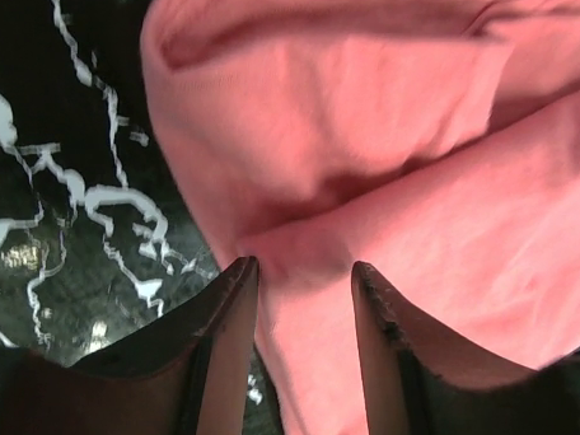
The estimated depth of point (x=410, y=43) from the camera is 13.0 cm.
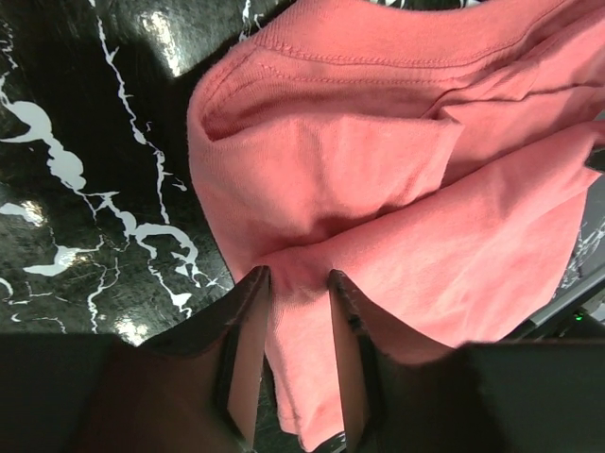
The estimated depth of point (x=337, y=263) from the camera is 15.4 cm.
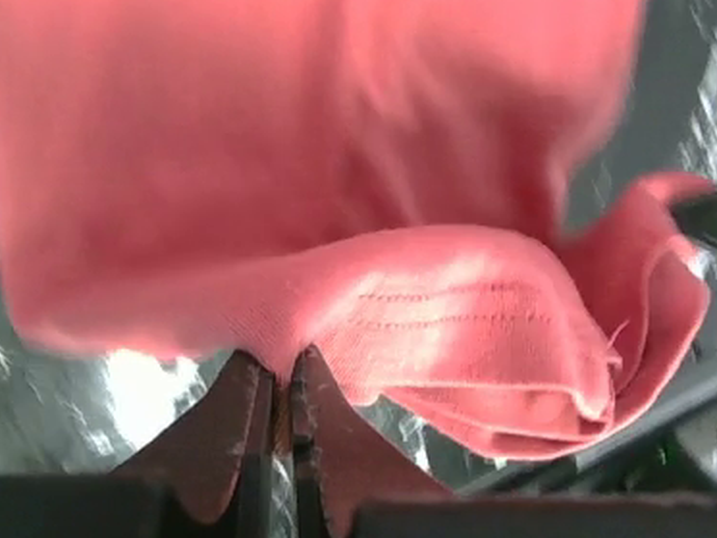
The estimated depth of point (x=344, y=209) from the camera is 26.8 cm.
